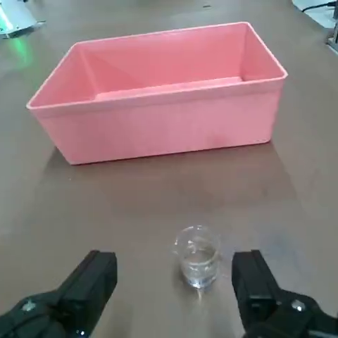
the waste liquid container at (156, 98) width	0.31 m
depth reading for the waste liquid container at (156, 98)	0.32 m
